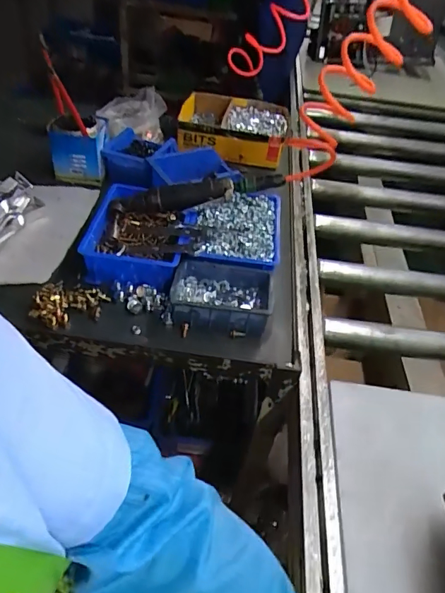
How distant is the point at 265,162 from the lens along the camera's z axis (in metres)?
1.023

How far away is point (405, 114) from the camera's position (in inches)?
54.94

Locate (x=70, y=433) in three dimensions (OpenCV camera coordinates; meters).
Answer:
(-0.089, 0.080, 0.262)

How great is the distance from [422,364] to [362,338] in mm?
173

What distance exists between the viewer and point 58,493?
0.803ft

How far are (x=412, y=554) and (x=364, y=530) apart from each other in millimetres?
55

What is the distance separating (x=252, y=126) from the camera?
1.085 metres

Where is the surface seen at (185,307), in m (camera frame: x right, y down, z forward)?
(-0.051, 0.015, 0.619)

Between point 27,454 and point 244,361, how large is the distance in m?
0.396

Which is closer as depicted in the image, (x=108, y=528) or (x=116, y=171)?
(x=108, y=528)

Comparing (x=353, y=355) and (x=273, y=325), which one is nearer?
(x=273, y=325)

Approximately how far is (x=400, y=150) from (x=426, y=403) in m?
0.872

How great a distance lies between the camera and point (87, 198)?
0.845 meters

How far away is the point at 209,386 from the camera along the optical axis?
987 mm

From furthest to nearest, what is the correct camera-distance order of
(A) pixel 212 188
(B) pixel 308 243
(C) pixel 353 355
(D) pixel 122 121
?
1. (C) pixel 353 355
2. (D) pixel 122 121
3. (B) pixel 308 243
4. (A) pixel 212 188

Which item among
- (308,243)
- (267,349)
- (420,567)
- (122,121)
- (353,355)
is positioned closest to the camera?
(420,567)

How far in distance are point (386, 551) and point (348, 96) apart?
129.4cm

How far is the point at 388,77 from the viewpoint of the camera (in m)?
1.511

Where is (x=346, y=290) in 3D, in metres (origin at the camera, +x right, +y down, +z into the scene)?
(0.366, -0.018, 1.315)

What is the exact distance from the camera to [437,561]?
0.496 meters

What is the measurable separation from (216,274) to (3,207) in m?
0.372

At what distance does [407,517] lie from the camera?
20.43 inches

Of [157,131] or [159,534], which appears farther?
[157,131]
